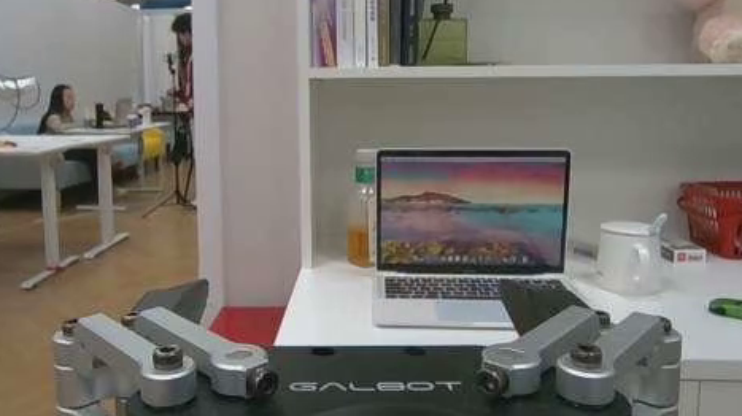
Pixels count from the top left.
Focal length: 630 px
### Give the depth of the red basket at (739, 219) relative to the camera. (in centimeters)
109.6 centimeters.

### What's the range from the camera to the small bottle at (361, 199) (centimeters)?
108.8 centimeters.

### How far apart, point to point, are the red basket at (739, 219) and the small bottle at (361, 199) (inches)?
26.4 inches.

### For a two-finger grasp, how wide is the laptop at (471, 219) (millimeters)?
298 millimeters.

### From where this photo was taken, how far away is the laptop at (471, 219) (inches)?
39.4 inches.

